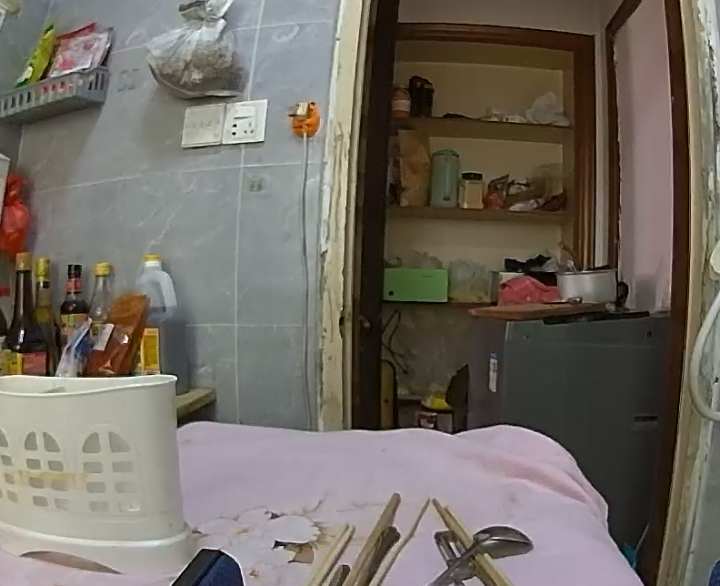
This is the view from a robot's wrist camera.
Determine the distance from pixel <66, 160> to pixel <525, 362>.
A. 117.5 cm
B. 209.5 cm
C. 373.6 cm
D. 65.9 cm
A
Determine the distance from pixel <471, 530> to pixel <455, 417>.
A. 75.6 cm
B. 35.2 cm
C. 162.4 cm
C
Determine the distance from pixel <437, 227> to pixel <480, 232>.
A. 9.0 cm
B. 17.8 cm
B
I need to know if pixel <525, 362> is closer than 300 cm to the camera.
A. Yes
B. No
A
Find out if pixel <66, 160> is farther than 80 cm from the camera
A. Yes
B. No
A
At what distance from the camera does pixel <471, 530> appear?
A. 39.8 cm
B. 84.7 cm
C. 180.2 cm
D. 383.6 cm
A
